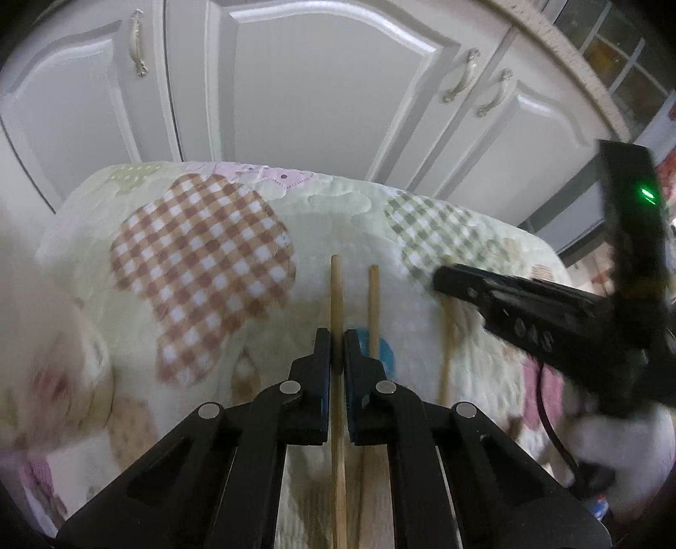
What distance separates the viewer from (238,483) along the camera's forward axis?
4.2cm

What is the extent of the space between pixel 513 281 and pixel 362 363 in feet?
0.40

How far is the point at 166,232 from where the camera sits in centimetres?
14.6

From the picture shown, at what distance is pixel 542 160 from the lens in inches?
15.79

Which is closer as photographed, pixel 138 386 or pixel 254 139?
pixel 138 386

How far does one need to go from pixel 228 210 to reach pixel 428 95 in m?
0.34

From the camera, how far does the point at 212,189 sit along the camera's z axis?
165 millimetres

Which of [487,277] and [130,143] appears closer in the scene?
[487,277]

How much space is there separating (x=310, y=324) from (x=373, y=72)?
33.4cm

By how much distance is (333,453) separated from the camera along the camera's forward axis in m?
0.11

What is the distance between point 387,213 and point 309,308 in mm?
97

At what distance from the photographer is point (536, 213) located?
23.87 inches

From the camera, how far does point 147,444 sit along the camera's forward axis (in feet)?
0.30

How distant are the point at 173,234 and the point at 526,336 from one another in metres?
0.20

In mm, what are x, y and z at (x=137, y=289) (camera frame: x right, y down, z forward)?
(-122, 8, 127)

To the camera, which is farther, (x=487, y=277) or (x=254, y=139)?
(x=254, y=139)

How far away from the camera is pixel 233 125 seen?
0.33 meters

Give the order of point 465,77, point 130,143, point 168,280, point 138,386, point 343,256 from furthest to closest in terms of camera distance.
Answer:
1. point 130,143
2. point 465,77
3. point 343,256
4. point 168,280
5. point 138,386

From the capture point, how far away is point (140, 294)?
126 millimetres

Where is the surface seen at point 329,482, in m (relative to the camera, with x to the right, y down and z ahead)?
(-0.003, 0.111, 0.108)

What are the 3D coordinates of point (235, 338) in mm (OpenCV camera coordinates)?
(-54, 34, 132)

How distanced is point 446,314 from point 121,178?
280 millimetres

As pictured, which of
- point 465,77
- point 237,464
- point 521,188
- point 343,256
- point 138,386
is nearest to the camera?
point 237,464
